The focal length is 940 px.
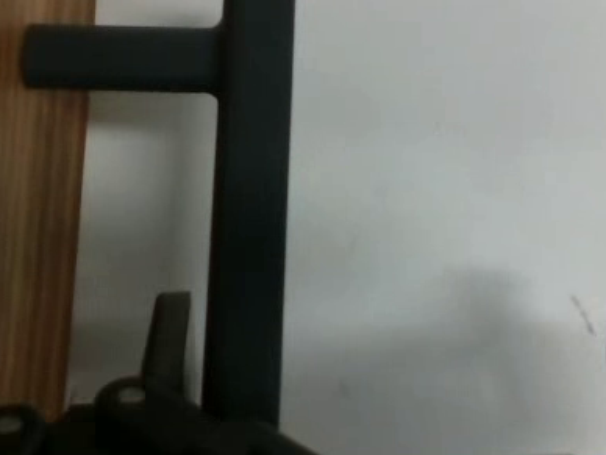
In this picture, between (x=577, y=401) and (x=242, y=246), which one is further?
(x=577, y=401)

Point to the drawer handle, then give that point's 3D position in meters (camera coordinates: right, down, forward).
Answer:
(258, 168), at (-0.008, -0.011, 0.174)

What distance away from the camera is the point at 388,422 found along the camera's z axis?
22.7cm

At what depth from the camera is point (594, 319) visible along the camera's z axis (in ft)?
0.76

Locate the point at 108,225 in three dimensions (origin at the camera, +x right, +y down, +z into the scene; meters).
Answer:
(-0.049, 0.000, 0.237)

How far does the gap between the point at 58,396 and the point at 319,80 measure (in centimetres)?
10.2

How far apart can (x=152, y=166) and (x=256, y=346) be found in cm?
8.5

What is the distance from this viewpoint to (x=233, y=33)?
0.18 m

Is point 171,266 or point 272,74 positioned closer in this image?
point 272,74

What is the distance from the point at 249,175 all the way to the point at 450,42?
0.09 meters

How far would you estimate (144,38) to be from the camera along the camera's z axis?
0.18 meters

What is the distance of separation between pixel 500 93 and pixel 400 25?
1.21 inches

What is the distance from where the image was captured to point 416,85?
0.24 metres

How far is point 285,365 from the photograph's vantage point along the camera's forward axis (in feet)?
0.76

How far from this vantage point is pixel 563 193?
0.24 meters

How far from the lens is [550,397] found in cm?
22.7

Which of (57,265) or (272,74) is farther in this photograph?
(57,265)

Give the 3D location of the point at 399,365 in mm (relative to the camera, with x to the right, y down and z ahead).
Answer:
(23, 33, 230)
